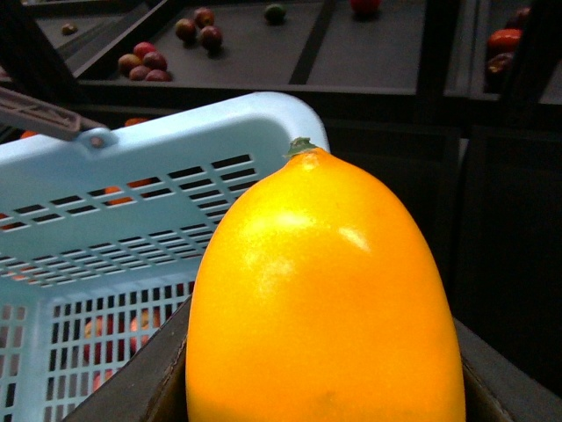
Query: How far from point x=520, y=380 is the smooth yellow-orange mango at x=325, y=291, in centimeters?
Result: 4.3 centimeters.
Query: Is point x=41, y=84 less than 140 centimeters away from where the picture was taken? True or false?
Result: True.
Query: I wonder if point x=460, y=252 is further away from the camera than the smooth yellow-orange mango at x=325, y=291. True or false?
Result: True.
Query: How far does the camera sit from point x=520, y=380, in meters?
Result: 0.066 meters.
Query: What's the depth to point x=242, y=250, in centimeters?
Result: 6.6 centimeters.
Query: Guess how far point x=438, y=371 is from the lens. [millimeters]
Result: 62 millimeters.
